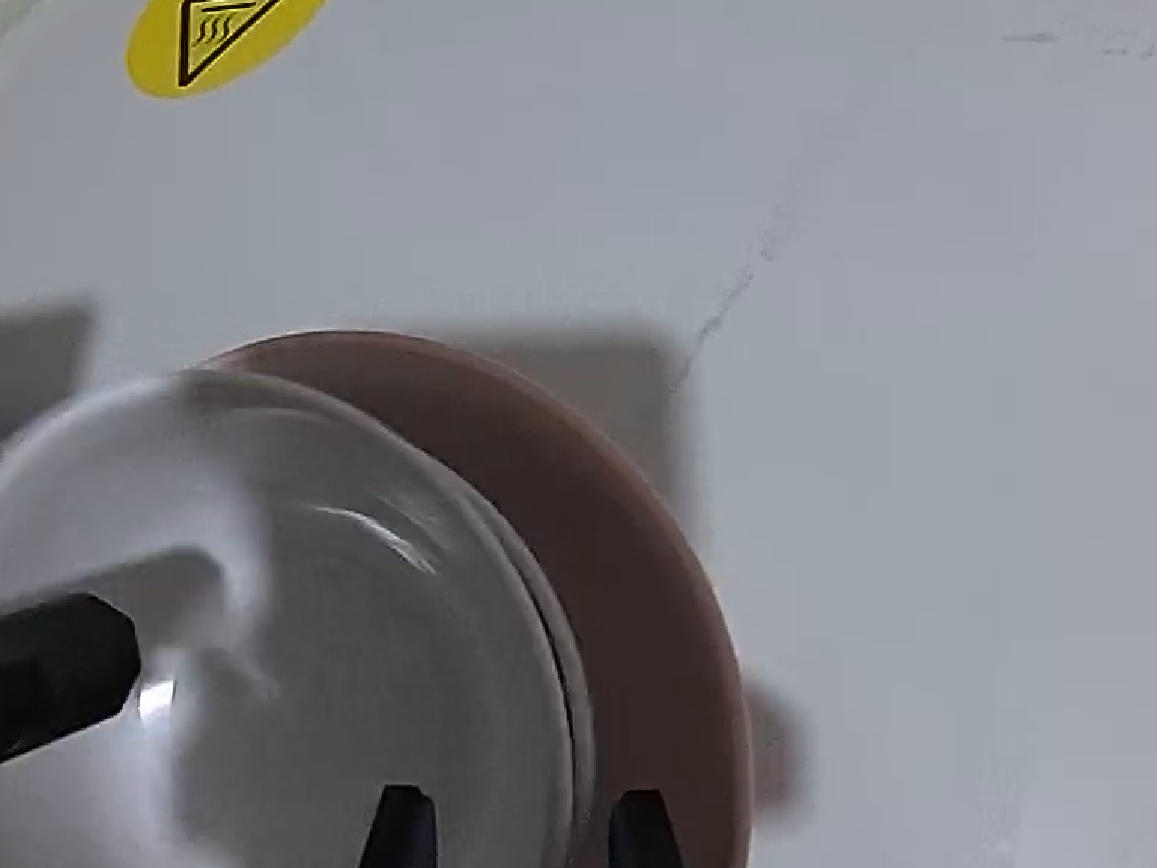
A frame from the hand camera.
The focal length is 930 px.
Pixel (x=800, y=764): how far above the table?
0.00m
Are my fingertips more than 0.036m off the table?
Yes
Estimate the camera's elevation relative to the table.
0.21m
